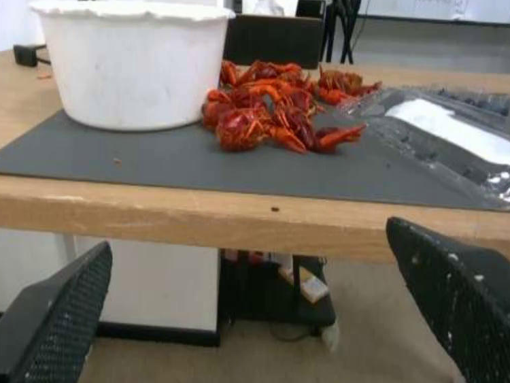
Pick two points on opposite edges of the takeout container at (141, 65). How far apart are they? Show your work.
Actual size ~ 18.5 cm
Edges: (51, 61), (220, 70)
Size in the image = sqrt((220 - 51)**2 + (70 - 61)**2) = 169 px
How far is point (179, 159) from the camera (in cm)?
30.6
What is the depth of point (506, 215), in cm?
24.5
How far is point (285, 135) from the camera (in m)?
0.328
